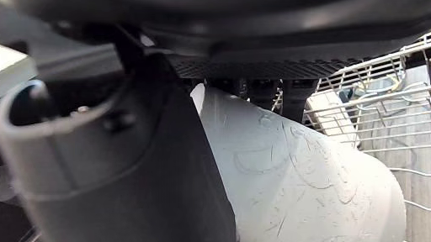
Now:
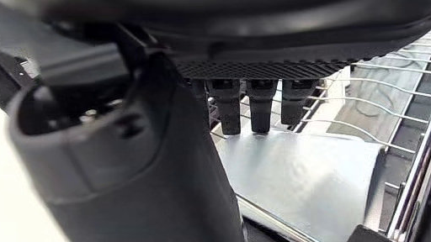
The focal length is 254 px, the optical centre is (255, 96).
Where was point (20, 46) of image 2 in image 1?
moved
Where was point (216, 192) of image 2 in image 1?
on the gripper
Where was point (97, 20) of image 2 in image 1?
on the gripper
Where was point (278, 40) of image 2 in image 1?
on the gripper
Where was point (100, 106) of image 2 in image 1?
on the gripper
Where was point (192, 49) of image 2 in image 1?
on the gripper
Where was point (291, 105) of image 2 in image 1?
on the gripper
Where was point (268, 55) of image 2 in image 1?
on the gripper
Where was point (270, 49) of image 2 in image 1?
on the gripper
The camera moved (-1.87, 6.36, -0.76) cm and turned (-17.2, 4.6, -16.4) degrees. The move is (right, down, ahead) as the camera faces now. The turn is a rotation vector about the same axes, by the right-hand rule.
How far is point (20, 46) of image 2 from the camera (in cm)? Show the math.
Same point in image 1: it moved, so can't triangulate
Estimated depth ≈ 4.6 cm
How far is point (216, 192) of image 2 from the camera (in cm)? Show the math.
Same point in image 1: it moves with the camera, so can't triangulate
Estimated depth ≈ 6.6 cm
